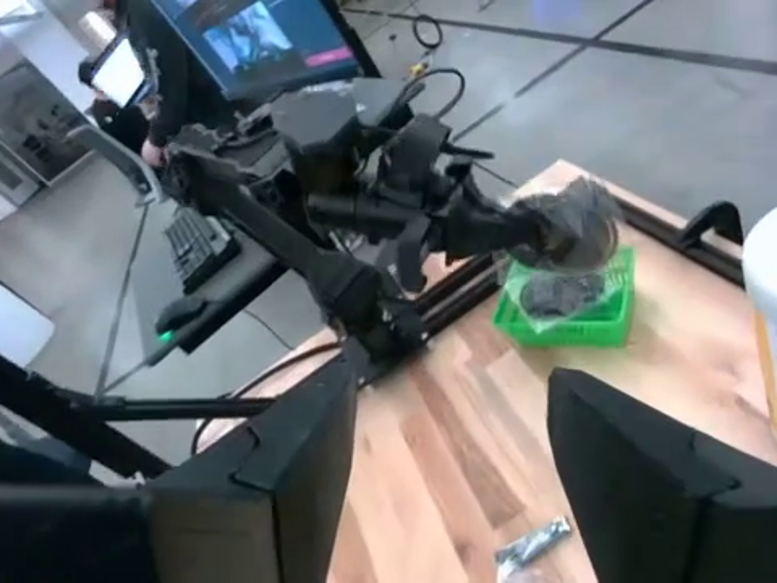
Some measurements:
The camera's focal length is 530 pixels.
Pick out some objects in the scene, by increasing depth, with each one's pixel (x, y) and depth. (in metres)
small silver packet: [517, 556], 0.479 m
green plastic basket: [609, 323], 0.549 m
black computer mouse: [180, 313], 1.005 m
computer monitor: [253, 49], 1.027 m

